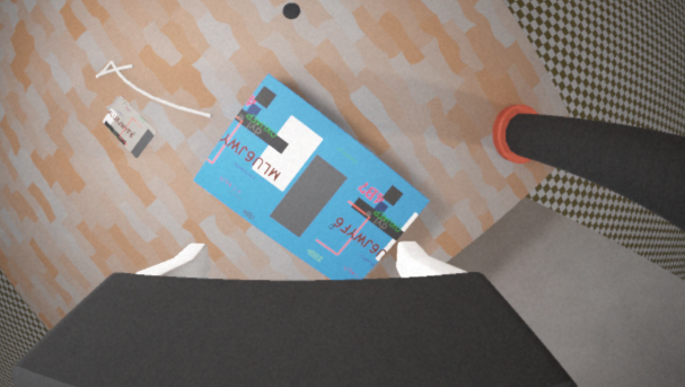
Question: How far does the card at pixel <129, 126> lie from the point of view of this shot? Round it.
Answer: Approximately 44 cm.

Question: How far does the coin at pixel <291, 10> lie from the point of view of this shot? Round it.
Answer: Approximately 42 cm.

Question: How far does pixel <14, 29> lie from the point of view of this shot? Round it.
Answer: Approximately 37 cm.

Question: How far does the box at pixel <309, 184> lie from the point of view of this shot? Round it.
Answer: Approximately 43 cm.

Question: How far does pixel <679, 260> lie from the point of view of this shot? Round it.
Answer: Approximately 155 cm.

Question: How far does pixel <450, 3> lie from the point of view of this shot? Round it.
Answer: Approximately 44 cm.

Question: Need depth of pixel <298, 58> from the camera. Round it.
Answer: 44 cm or so.

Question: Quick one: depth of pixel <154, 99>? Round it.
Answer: 43 cm.

